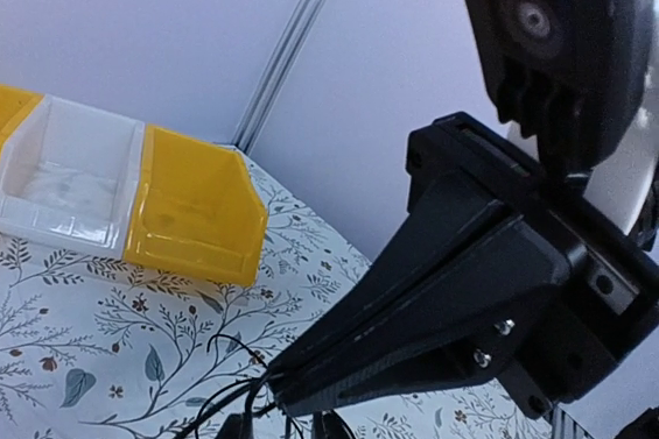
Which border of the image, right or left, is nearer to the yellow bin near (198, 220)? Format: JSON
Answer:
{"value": "left"}
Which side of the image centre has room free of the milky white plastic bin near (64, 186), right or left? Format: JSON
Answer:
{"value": "right"}
